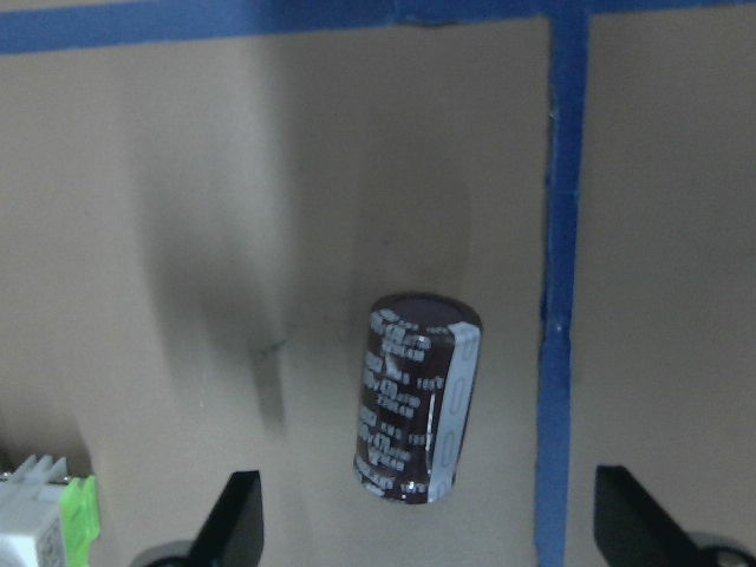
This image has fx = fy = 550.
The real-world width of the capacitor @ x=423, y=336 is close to 3 cm.
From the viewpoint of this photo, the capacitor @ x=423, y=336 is 14 cm away.
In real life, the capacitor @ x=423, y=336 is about 6 cm long.
